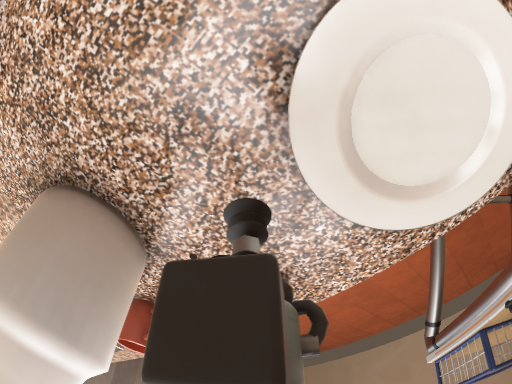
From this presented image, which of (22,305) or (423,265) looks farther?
(423,265)

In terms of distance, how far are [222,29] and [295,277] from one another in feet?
1.064

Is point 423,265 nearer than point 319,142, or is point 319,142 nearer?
point 319,142

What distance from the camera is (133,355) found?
34.83 inches

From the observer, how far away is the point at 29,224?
0.225 metres

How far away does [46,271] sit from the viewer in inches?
7.83

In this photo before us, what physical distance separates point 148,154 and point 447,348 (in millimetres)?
853

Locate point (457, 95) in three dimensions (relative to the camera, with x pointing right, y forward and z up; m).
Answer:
(0.180, 0.178, 0.086)

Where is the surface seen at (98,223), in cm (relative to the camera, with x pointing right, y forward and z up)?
(-18.6, 27.3, -3.7)

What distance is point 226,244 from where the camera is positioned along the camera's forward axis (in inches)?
13.01

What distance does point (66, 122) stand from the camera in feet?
0.760

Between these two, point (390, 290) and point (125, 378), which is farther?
point (125, 378)

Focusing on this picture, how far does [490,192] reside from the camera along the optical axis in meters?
0.243

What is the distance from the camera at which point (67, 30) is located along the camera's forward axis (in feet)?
0.553

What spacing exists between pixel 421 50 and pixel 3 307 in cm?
42.8

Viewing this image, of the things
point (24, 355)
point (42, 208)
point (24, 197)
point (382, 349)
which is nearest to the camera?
point (24, 355)

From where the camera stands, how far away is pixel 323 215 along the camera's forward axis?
0.286 metres

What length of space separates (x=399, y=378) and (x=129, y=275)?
12.645 ft

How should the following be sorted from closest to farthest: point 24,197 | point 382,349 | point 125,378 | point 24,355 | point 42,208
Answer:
point 24,355 < point 42,208 < point 24,197 < point 125,378 < point 382,349

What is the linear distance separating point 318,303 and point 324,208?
2256 millimetres

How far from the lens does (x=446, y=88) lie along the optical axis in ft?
0.578

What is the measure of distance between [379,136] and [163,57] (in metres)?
0.197

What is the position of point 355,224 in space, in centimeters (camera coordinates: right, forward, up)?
(11.5, 29.2, -3.8)
